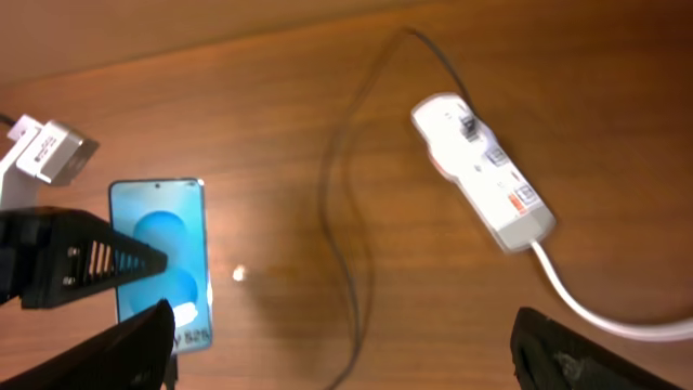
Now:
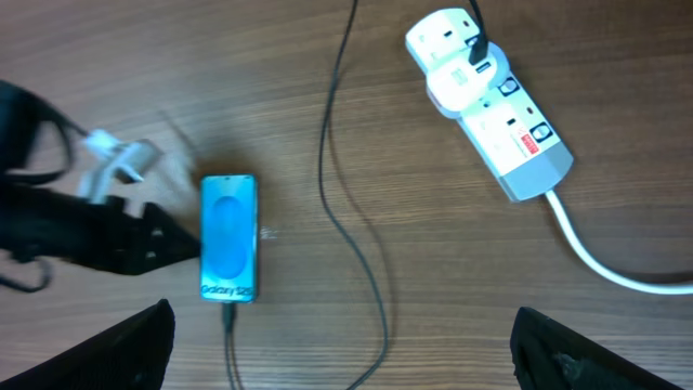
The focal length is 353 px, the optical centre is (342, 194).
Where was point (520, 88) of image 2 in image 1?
[507, 159]
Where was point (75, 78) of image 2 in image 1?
[135, 136]
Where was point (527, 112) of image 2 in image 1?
[514, 178]
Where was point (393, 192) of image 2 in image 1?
[401, 241]
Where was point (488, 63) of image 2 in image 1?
[479, 137]
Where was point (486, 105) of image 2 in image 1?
[479, 170]
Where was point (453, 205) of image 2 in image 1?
[453, 254]
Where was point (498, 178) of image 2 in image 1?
[492, 231]
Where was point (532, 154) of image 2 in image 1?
[519, 212]
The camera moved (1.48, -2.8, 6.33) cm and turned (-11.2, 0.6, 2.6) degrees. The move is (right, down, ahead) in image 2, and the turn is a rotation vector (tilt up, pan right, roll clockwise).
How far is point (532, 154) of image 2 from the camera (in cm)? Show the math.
Match in image 1: (519, 212)
Lens distortion: small
Corrected for the turn = (519, 212) rotated by (11.2, -0.6, -2.6) degrees = (515, 135)
Shift in y = 135 - 154 = -19 px
Pixels from centre = 135 - 194 = -59 px
Depth = (focal length * move down - pixels from centre * move ahead) / shift = (353 * (-2.8) - (-59) * 6.33) / (-19) = (-988.4 - (-373.47)) / (-19) = -614.93 / (-19) = 32.4 cm
